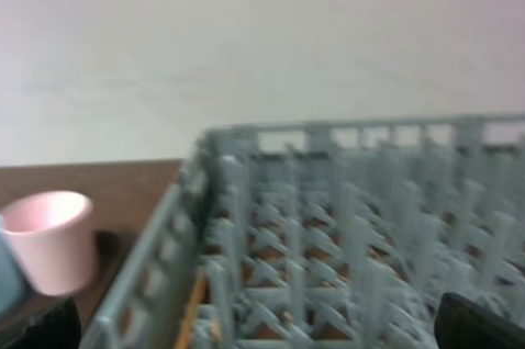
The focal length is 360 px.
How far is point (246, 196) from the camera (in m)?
0.465
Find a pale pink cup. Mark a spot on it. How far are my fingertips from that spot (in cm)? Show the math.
Where the fingertips would meet: at (253, 326), depth ≈ 9.5 cm
Pale pink cup: at (54, 240), depth ≈ 31.1 cm
Ahead = object depth - fingertip depth = 31.1 - 9.5 = 21.6 cm
Right of the fingertips ≈ -17.5 cm
Down from the fingertips ≈ 0.5 cm
Straight-line distance = √(ahead² + right² + down²) = √(21.6² + (-17.5)² + 0.5²) = 27.8 cm
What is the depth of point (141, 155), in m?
0.640
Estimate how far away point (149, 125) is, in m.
0.612
